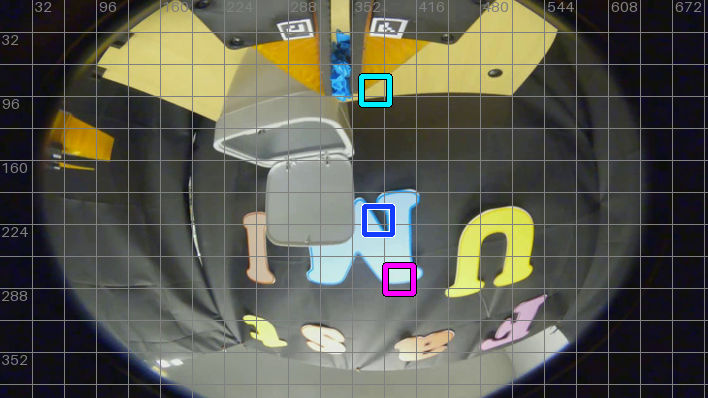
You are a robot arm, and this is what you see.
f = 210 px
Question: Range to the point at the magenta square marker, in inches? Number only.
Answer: 24.0

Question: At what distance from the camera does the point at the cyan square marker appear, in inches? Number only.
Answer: 22.9

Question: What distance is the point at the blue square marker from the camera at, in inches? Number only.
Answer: 24.9

